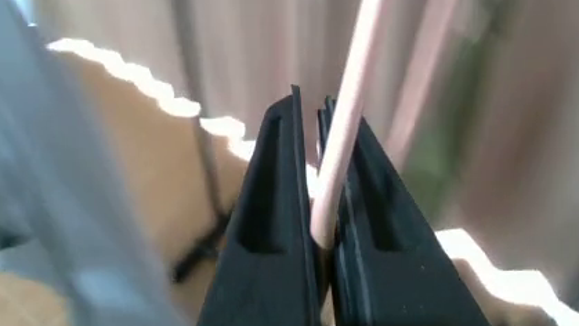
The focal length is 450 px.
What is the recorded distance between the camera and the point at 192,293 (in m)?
1.17

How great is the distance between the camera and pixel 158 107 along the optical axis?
5.101 feet

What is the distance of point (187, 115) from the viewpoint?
151.3 cm

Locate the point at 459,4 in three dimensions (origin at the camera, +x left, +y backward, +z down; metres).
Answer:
(-0.292, -0.750, -0.271)

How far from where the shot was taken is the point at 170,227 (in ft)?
4.22

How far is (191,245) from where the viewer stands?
125.2cm

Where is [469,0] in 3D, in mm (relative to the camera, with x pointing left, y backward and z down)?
(-303, -737, -274)

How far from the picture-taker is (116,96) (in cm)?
160.5

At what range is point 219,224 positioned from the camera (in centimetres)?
128.1

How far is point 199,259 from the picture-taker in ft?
4.02

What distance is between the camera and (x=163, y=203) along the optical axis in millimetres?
1332
